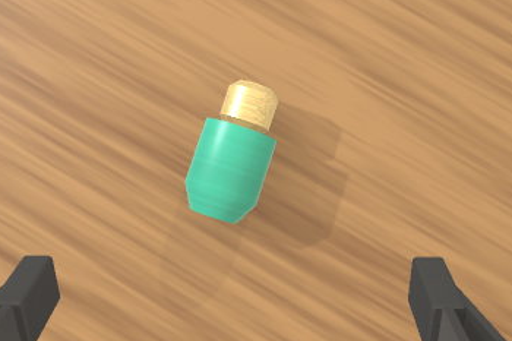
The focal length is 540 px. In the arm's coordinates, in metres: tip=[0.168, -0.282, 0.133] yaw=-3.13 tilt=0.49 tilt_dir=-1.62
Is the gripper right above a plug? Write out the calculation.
Plug: at (233, 154)
Where the gripper would land: (239, 246)
Error right in the image ≈ -0.001 m
Error up in the image ≈ 0.029 m
Image right, in the arm's axes = (cos(yaw), sin(yaw)) = (cos(-3.13), sin(-3.13)) = (-1.000, -0.012)
Image up, in the arm's axes = (-sin(yaw), cos(yaw)) = (0.012, -1.000)
Move = error right · image right + error up · image up = -0.001 · (-1.000, -0.012) + 0.029 · (0.012, -1.000) = (0.001, -0.029) m
New position = tip + move = (0.168, -0.282) + (0.001, -0.029) = (0.169, -0.311) m
Distance to move = √(0.001² + (-0.029)²) = 0.029 m
Lined up (within 0.02 m)? 0.029 ≥ 0.02, so no
